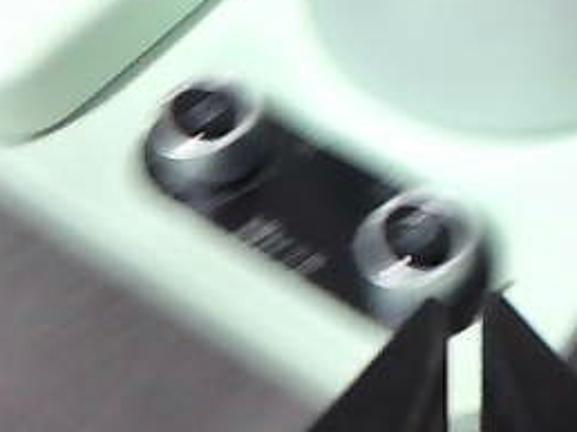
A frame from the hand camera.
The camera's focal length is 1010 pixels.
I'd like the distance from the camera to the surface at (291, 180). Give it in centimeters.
34.0 cm or so.
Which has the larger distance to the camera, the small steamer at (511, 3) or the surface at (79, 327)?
the surface at (79, 327)
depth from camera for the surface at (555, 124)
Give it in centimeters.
I'd say 33.5 cm.
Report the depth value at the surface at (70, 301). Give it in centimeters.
The camera is 39.2 cm from the surface at (70, 301).
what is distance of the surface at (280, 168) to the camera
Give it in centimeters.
I'd say 34.4 cm.
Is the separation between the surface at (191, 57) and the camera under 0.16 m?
no
